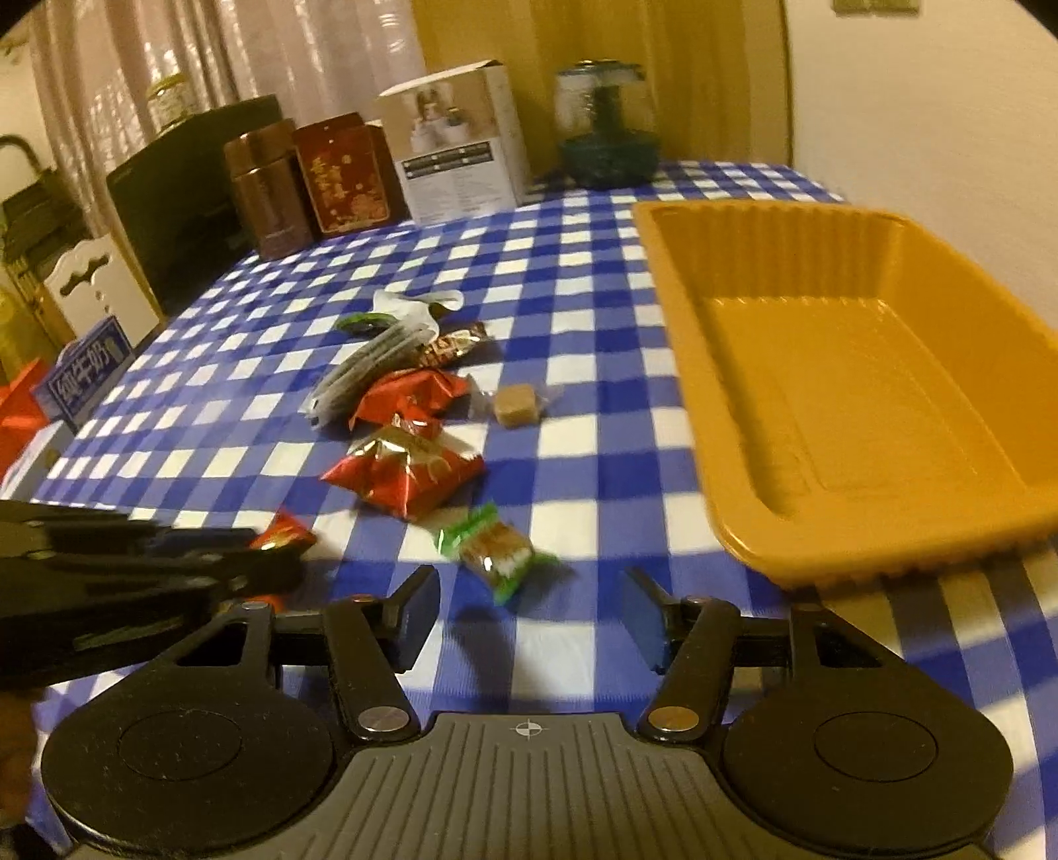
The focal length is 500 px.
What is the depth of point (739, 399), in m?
0.23
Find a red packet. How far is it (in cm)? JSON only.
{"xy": [402, 473], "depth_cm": 20.3}
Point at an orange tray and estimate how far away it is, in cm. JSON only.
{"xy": [872, 392], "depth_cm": 21.9}
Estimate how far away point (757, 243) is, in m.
0.28
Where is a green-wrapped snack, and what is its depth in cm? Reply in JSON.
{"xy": [483, 542], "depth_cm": 18.2}
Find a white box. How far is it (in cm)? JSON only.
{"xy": [453, 132], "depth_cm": 46.7}
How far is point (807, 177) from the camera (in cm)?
51.7
